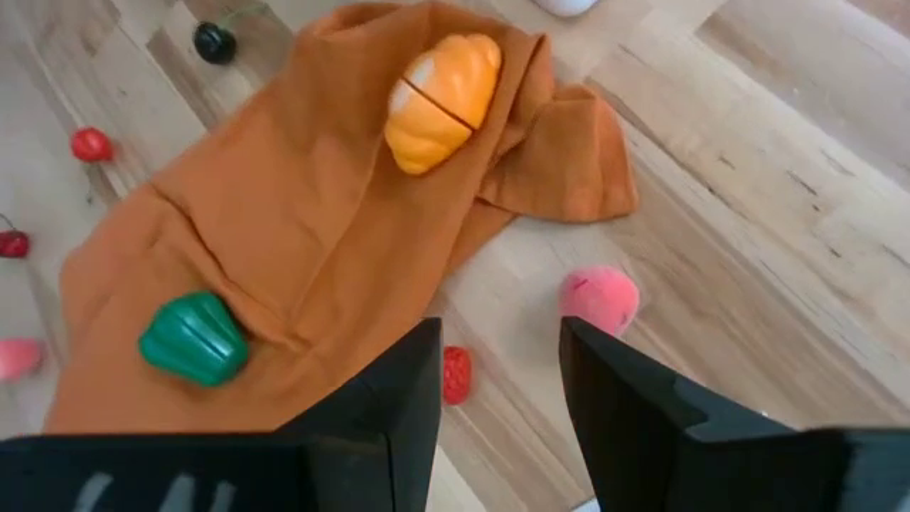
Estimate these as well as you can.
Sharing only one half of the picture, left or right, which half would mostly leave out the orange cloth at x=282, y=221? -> Right.
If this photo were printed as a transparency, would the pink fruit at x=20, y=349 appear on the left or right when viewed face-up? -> Left.
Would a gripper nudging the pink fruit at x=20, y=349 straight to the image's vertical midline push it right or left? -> Right.
